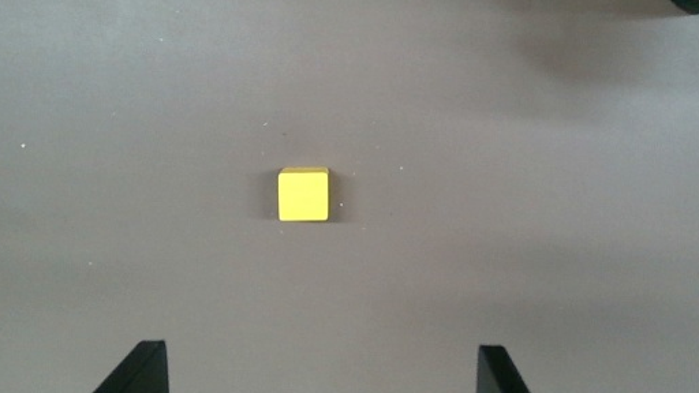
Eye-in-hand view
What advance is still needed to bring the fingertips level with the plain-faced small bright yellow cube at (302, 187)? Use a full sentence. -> The along-axis distance from the fingertips to the plain-faced small bright yellow cube at (302, 187) works out to 37.8 cm.
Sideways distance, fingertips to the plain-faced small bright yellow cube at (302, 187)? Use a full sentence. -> Measured sideways from the fingers, the position of the plain-faced small bright yellow cube at (302, 187) is 4.7 cm to the left.
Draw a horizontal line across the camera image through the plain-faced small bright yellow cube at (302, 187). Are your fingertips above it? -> No.
